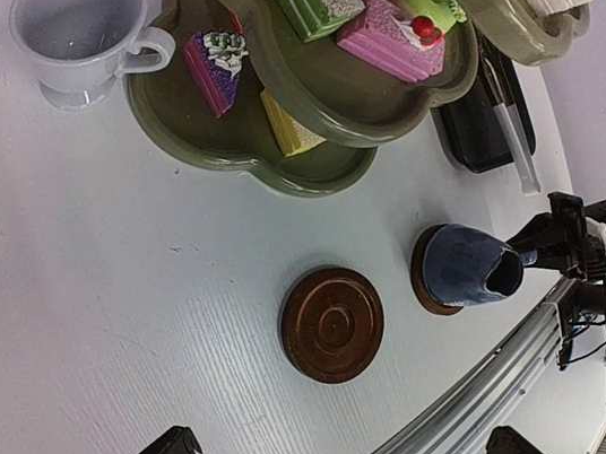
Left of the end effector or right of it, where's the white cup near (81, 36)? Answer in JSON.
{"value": "left"}
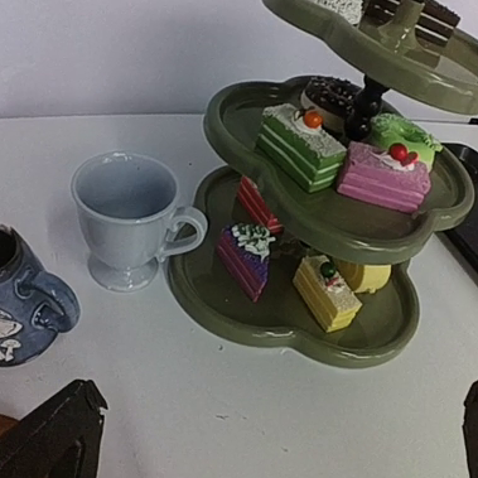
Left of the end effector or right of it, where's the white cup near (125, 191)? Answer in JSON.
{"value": "left"}
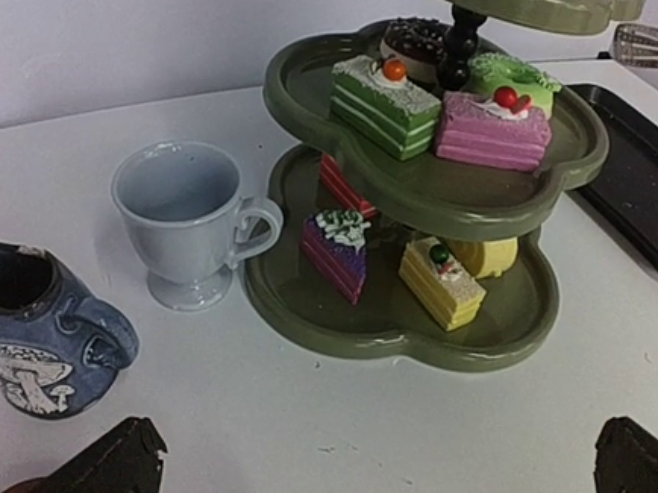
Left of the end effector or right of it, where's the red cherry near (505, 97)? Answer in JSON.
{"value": "right"}
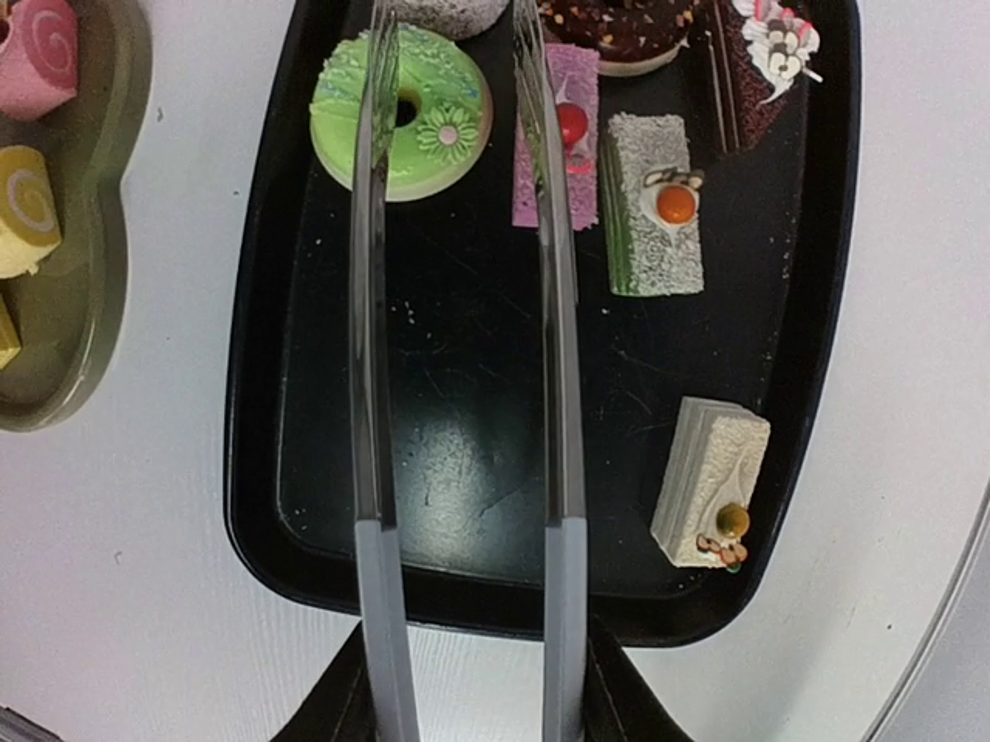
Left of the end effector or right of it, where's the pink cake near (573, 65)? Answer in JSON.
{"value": "right"}
